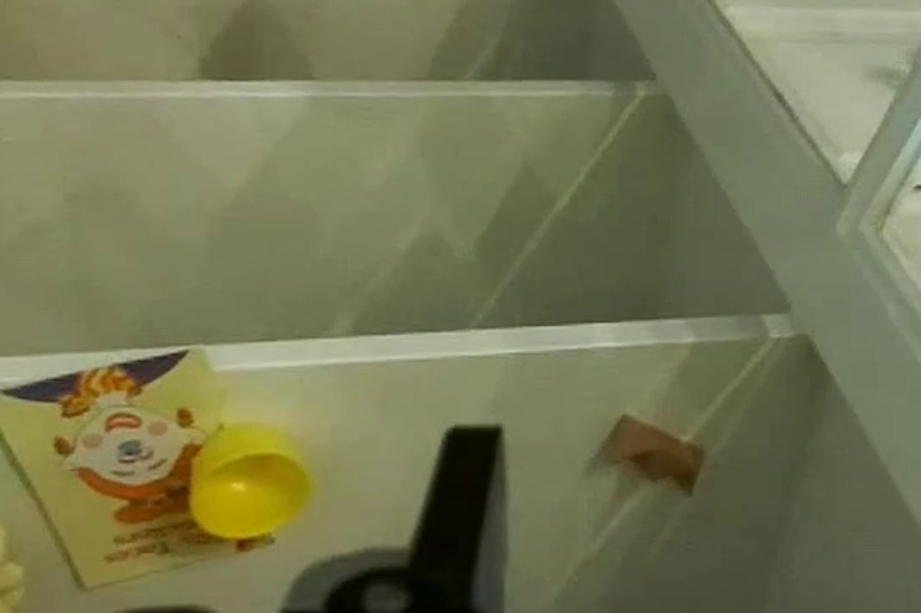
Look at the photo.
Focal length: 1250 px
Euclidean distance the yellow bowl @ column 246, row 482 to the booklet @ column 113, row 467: 7.0 cm
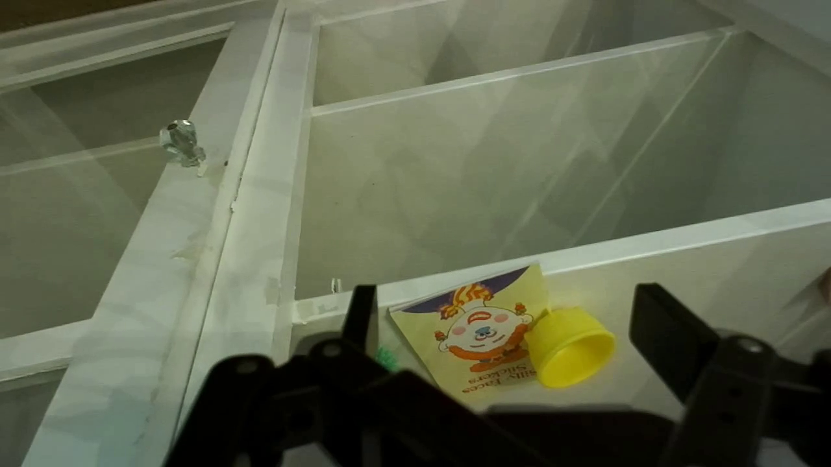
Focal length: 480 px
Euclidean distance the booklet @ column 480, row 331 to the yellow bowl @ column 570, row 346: 6.3 cm
